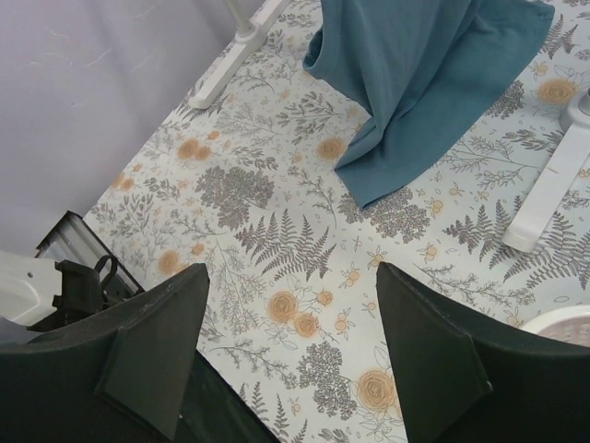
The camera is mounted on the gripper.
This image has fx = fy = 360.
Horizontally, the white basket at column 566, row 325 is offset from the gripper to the right.
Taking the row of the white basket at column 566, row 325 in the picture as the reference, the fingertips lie above it.
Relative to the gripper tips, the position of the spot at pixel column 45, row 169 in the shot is higher.
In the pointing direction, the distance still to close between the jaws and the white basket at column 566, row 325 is 0.038 m.
